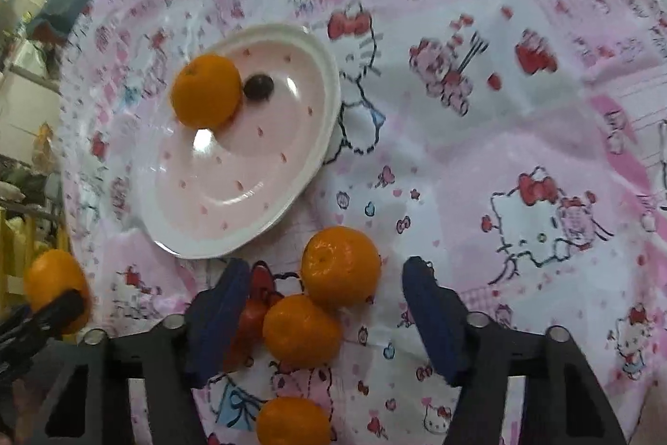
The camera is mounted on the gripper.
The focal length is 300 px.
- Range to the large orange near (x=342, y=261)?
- 0.141 metres
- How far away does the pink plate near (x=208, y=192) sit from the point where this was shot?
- 0.224 metres
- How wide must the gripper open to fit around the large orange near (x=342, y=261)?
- 0.041 metres
